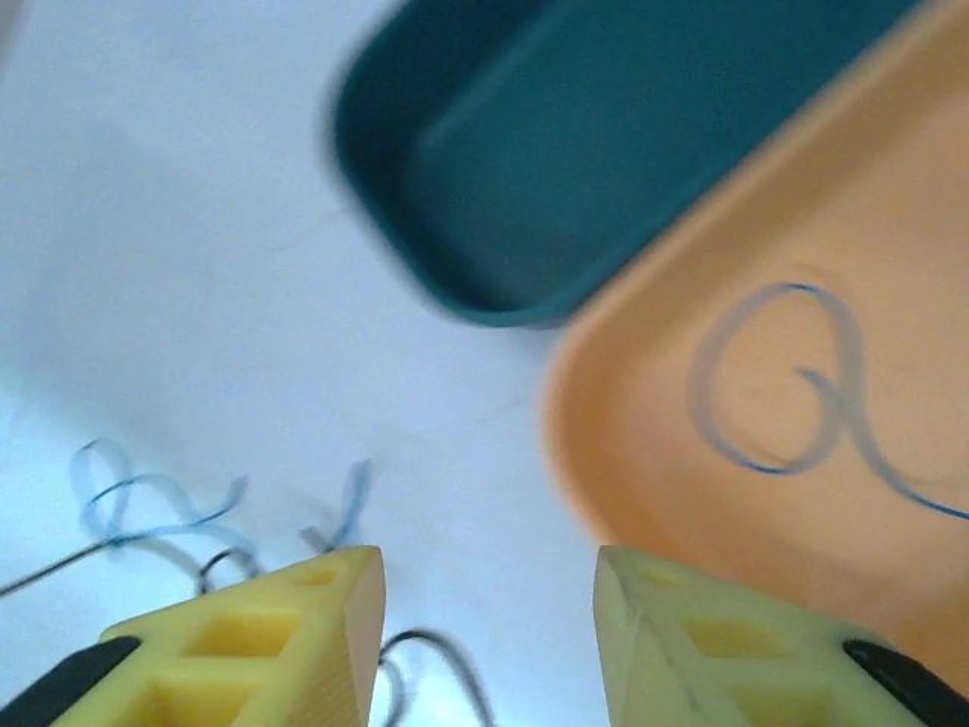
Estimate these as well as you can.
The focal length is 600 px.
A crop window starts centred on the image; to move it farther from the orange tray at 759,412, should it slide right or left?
left
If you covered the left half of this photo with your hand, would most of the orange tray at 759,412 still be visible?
yes
